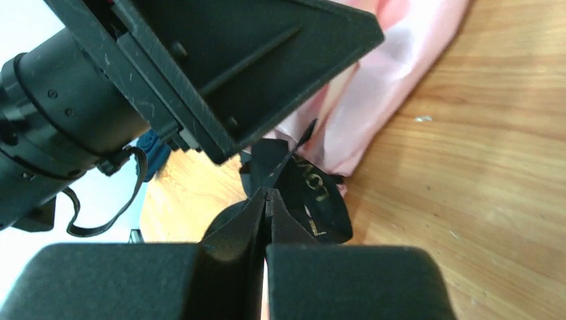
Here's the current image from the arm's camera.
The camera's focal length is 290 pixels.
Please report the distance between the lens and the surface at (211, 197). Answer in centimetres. Approximately 37.9 centimetres
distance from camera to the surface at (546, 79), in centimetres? Approximately 12.6 centimetres
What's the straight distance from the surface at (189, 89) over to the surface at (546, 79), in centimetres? Approximately 15.2 centimetres
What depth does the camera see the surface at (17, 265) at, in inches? Approximately 23.2 inches
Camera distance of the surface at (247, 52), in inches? Approximately 4.2 inches
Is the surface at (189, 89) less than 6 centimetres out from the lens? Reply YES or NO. NO
